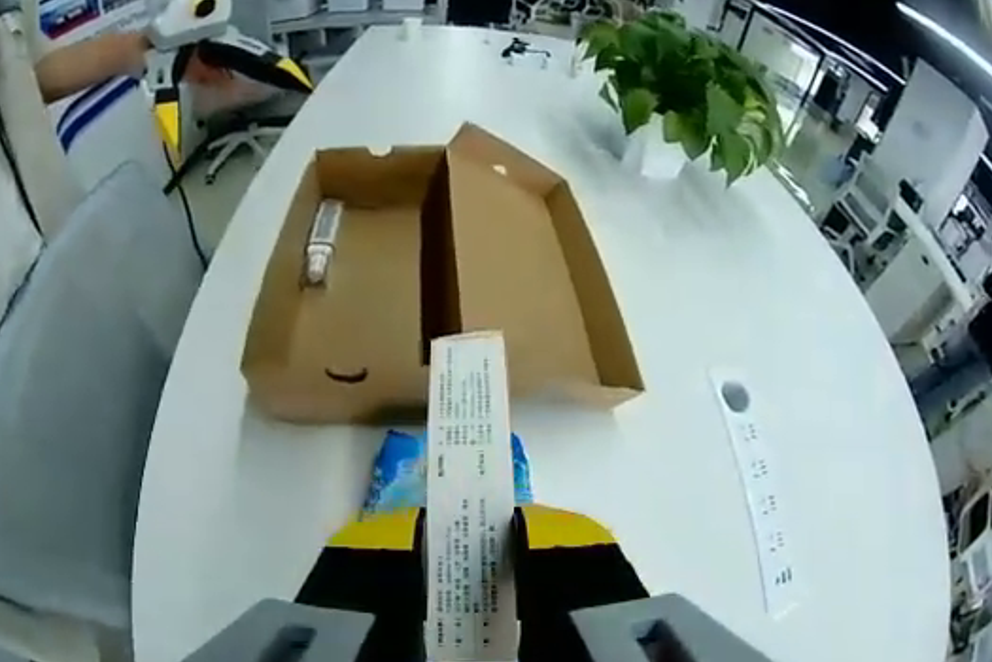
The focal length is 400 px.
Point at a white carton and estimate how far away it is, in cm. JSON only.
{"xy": [471, 473], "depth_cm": 12.3}
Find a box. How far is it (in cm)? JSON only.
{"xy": [461, 237], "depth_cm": 33.2}
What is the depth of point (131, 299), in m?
0.297
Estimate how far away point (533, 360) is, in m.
0.302
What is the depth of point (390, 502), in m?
0.246
